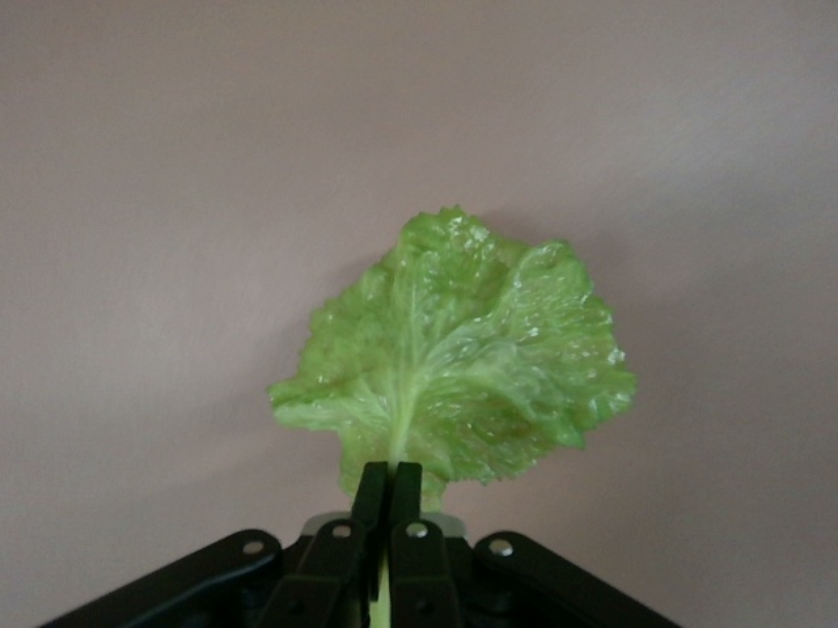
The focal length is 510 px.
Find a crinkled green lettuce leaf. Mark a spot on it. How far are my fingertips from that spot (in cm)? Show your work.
Where the fingertips would meet: at (391, 511), depth: about 16.4 cm
Crinkled green lettuce leaf: at (466, 359), depth: about 16.7 cm
Forward = object depth - fingertip depth = 16.7 - 16.4 = 0.3 cm
Right of the fingertips: about 2.5 cm
Down from the fingertips: about -4.9 cm
Straight-line distance = sqrt(forward^2 + right^2 + down^2) = sqrt(0.3^2 + 2.5^2 + (-4.9)^2) = 5.5 cm
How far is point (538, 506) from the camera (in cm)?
28.2
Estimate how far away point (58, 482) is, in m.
0.281
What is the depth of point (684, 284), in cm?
27.3
